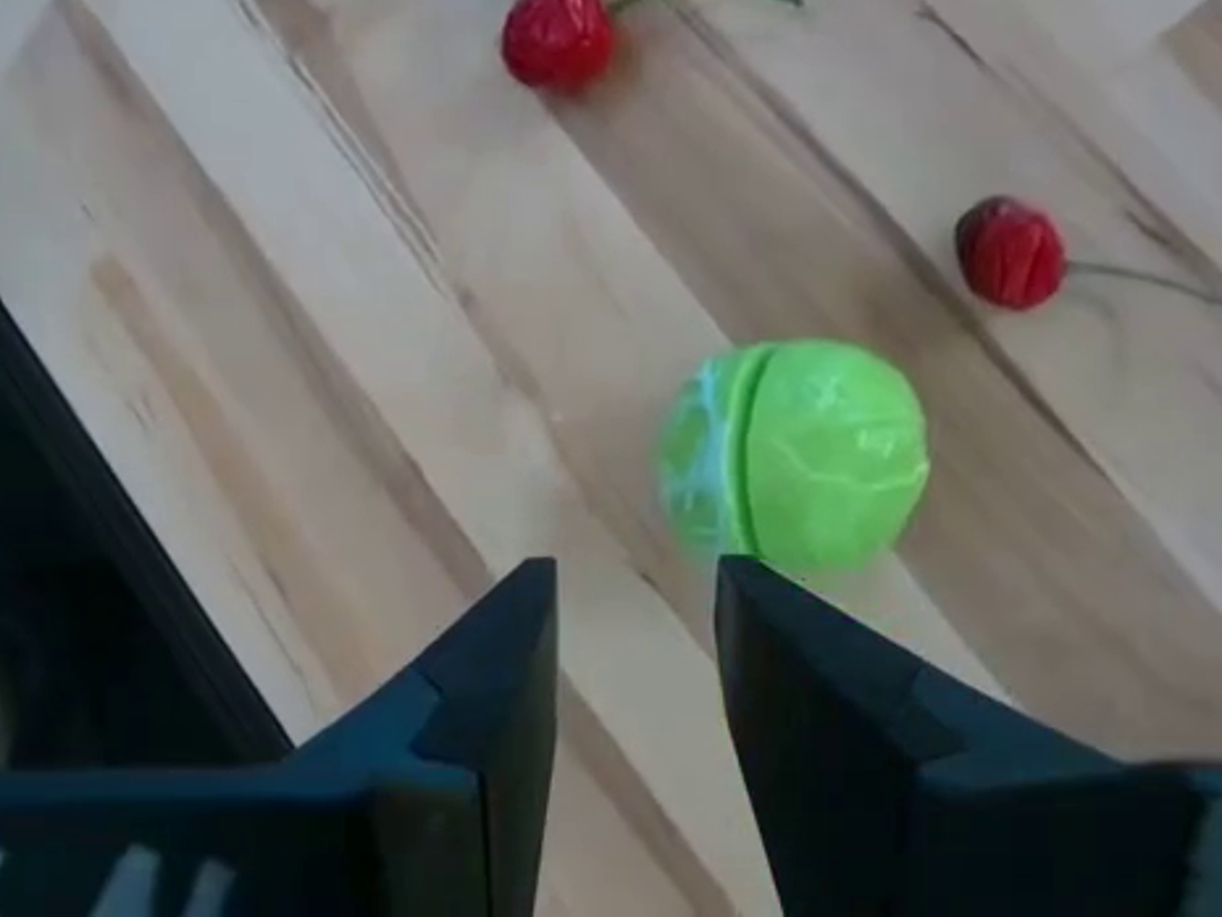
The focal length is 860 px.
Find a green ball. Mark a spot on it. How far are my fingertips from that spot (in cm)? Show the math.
Where the fingertips would meet: at (645, 592), depth: about 10.9 cm
Green ball: at (800, 450), depth: about 15.3 cm
Ahead = object depth - fingertip depth = 15.3 - 10.9 = 4.4 cm
Right of the fingertips: about 3.2 cm
Down from the fingertips: about -1.8 cm
Total distance = sqrt(ahead^2 + right^2 + down^2) = sqrt(4.4^2 + 3.2^2 + (-1.8)^2) = 5.7 cm
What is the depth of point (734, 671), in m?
0.095
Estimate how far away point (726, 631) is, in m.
0.097
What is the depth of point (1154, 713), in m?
0.178
